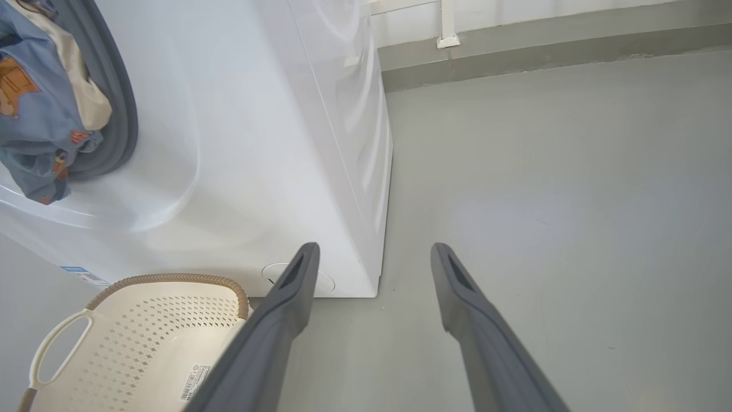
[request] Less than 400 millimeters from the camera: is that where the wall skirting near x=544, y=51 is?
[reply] no
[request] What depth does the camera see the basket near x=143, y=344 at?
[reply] 445 millimeters
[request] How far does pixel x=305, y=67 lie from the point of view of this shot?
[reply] 215 millimeters
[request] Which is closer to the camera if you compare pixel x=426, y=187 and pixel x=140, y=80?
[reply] pixel x=140, y=80
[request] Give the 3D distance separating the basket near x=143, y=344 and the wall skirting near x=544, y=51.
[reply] 1160 millimeters
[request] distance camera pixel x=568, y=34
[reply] 792 millimeters
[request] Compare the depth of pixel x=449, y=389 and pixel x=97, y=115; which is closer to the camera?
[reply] pixel x=97, y=115
